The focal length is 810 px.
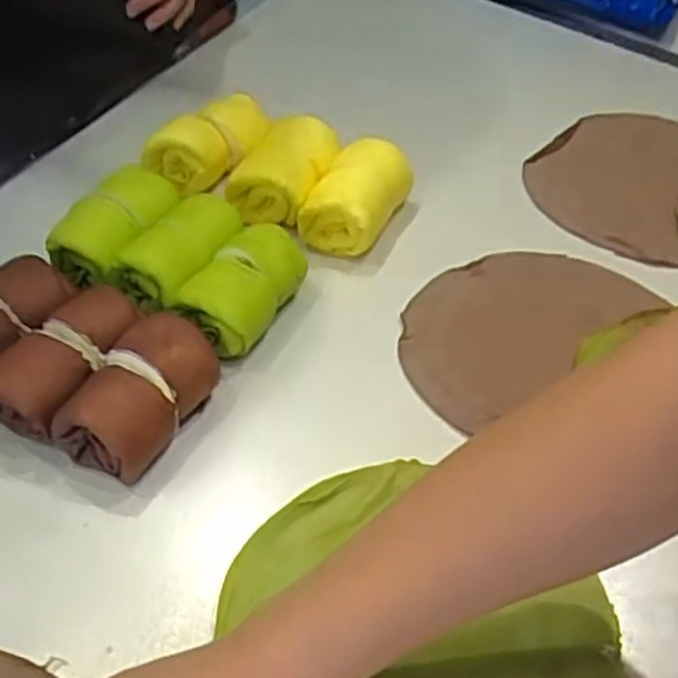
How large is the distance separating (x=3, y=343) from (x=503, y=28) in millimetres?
679

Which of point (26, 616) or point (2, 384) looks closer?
point (26, 616)

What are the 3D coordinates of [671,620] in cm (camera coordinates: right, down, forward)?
(18.5, 15.8, 44.7)

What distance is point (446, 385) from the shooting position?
0.557m

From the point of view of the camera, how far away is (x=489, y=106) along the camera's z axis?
2.987 feet

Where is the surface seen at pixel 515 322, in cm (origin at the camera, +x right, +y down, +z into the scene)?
(13.1, -1.2, 61.1)

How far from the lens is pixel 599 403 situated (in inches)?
12.28

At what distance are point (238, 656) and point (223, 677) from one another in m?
0.010

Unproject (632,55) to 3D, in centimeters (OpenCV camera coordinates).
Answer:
(31.4, -30.3, 90.0)

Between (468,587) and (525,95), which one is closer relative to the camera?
(468,587)

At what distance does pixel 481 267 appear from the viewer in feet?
2.127

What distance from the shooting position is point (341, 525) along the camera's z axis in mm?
467

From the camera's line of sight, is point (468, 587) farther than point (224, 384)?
No

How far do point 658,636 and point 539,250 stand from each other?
322 mm

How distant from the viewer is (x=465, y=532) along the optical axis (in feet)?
1.063

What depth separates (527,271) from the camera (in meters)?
0.650

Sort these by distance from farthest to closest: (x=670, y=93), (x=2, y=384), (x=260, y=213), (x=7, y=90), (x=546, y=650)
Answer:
(x=670, y=93) > (x=7, y=90) > (x=260, y=213) > (x=2, y=384) > (x=546, y=650)

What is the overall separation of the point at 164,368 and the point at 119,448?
60 mm

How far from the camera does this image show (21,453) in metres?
0.512

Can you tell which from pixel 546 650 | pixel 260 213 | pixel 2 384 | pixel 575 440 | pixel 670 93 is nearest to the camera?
pixel 575 440

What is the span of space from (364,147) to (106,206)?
212 millimetres

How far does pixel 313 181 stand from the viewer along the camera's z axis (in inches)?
26.26

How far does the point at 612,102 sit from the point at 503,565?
2.281ft
